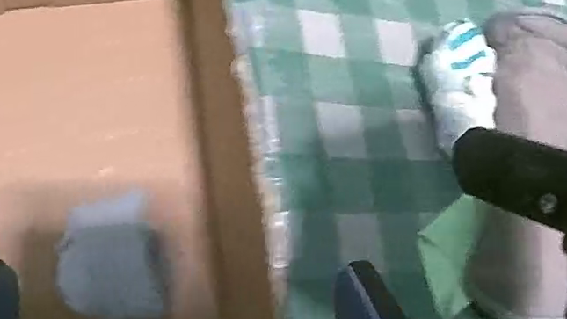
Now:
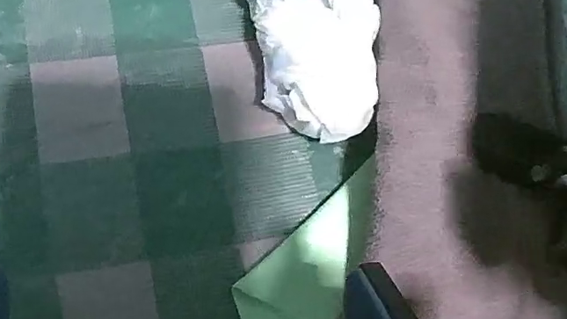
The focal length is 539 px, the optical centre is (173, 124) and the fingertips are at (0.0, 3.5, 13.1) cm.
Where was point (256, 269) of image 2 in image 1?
[429, 225]
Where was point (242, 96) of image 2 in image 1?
[419, 137]
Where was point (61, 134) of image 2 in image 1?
[334, 142]
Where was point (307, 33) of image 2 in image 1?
[460, 109]
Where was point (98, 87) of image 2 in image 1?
[351, 121]
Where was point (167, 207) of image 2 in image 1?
[384, 188]
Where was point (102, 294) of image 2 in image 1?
[355, 228]
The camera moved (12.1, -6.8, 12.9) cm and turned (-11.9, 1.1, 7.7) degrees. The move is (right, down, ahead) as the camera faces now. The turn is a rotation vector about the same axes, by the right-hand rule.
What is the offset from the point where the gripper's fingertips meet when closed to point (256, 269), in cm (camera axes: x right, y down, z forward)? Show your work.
In image 1: (429, 225)
Lens distortion: noticeable, but triangulation still works here
With the camera's turn undone = (429, 225) rotated by (11.9, -1.1, -7.7) degrees = (417, 78)
Disparity in y = 78 − 269 = -191 px
Pixels from centre = 78 − 124 = -46 px
Depth = (focal length × move down − pixels from centre × move ahead) ÷ disparity = (539 × (-6.8) − (-46) × 12.9) ÷ (-191) = (-3665.2 − (-593.4)) ÷ (-191) = -3071.8 ÷ (-191) = 16.1 cm
Right of the camera ≈ 2.5 cm
Down from the camera ≈ 4.5 cm
From the fingertips = (right, down, depth) − fingertips = (2.5, 4.5, 16.1) − (0.0, 3.5, 13.1) = (2.5, 1.0, 3.0) cm
Between the fingers? no
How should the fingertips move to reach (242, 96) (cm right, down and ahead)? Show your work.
In image 1: (419, 137)
Lens distortion: too large to triangulate
Depth ≈ 18.6 cm
Right of the camera = (x − centre x) × depth ÷ focal length = (242 − 173) × 18.6 ÷ 539 = 2.4 cm
Down from the camera = (y − centre y) × depth ÷ focal length = (96 − 124) × 18.6 ÷ 539 = -1.0 cm
From the fingertips = (right, down, depth) − fingertips = (2.4, -1.0, 18.6) − (0.0, 3.5, 13.1) = (2.4, -4.5, 5.5) cm
Between the fingers? no
